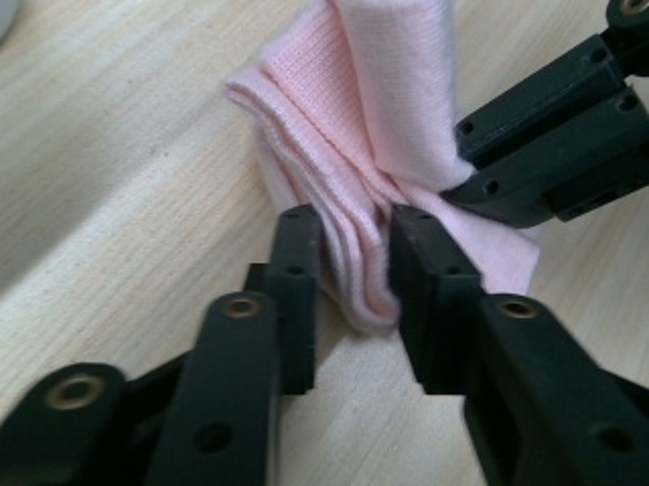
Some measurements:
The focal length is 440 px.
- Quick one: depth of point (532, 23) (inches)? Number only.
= 7
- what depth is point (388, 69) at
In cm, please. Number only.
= 8
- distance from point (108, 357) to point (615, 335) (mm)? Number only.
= 149
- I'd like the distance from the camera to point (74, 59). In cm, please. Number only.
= 11
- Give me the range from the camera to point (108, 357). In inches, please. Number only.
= 4
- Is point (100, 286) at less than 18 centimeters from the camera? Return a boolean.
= True
